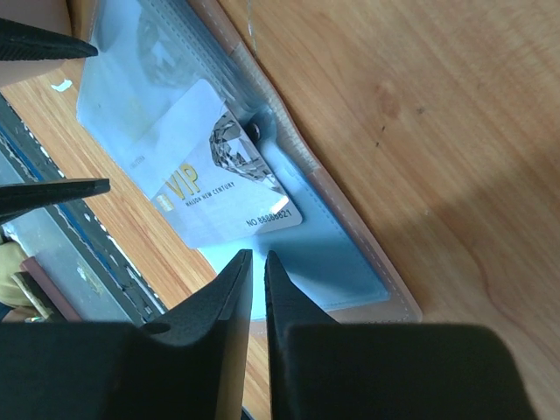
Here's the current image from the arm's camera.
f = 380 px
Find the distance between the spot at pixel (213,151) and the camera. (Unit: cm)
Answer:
12.7 cm.
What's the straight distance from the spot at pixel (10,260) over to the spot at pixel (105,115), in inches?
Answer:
31.3 in.
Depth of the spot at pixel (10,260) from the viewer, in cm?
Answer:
77.0 cm.
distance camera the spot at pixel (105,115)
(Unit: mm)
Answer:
159 mm.
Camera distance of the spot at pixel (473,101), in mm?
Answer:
79 mm.
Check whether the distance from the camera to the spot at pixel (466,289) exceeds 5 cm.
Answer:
Yes.
